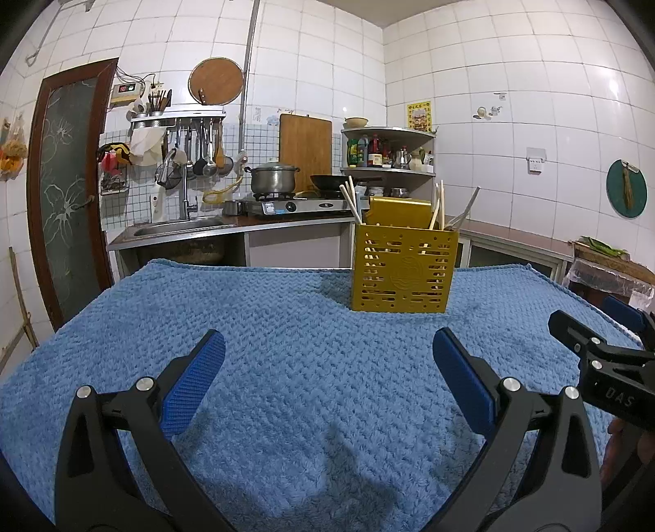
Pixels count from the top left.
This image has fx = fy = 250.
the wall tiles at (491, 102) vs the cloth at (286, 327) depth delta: 91.3cm
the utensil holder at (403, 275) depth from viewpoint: 34.7cm
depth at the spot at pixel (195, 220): 122.4cm
